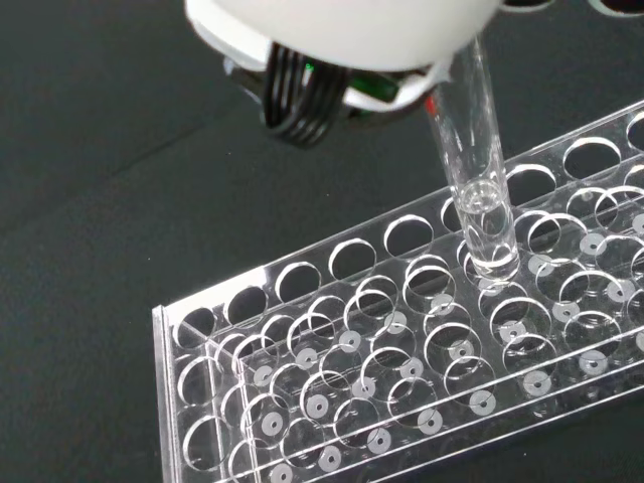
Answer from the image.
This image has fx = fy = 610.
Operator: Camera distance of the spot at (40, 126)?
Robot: 49.2 centimeters
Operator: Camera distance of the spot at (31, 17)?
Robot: 58.5 centimeters
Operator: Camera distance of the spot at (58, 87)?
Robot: 50.9 centimeters
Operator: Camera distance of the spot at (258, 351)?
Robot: 30.4 centimeters
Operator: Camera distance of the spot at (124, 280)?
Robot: 37.8 centimeters
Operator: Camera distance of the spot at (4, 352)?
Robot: 38.6 centimeters
